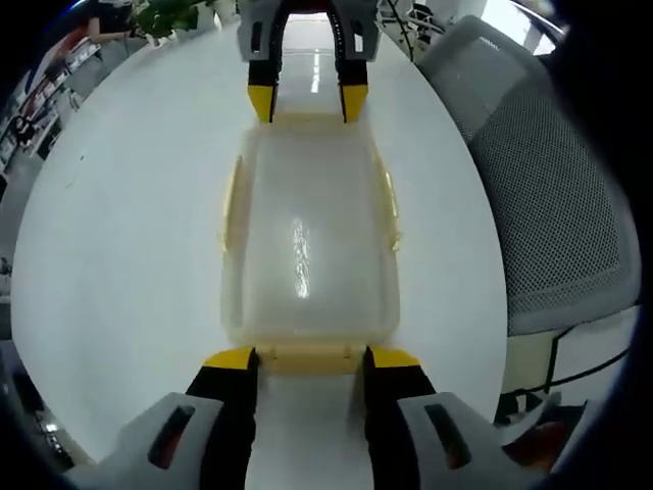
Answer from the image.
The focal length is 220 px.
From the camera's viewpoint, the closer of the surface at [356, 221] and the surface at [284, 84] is the surface at [356, 221].
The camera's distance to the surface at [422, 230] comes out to 14.9 centimeters.
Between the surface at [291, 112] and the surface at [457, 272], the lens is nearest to the surface at [457, 272].
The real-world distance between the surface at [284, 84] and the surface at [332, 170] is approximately 15.0 centimeters.
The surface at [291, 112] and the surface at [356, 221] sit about 13.1 centimeters from each other.
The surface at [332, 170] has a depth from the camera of 16.1 centimeters.
